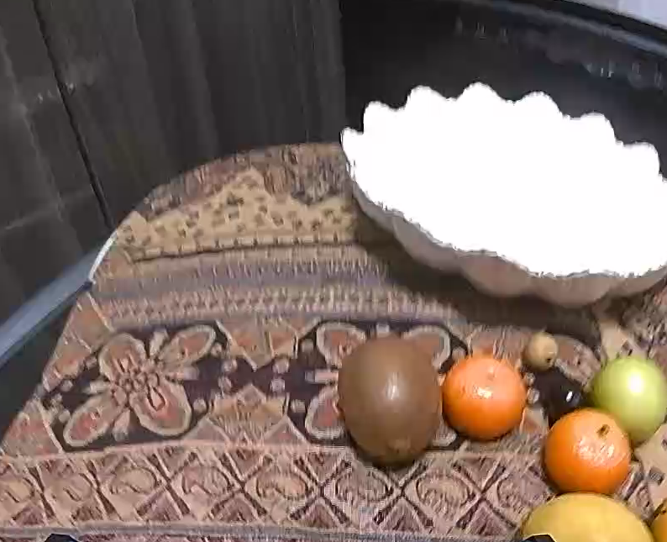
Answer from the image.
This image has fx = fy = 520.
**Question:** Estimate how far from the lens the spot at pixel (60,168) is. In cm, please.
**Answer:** I'd estimate 45.0 cm.

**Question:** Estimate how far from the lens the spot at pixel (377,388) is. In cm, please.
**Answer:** I'd estimate 23.7 cm.

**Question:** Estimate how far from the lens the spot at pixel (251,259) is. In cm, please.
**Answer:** I'd estimate 39.8 cm.

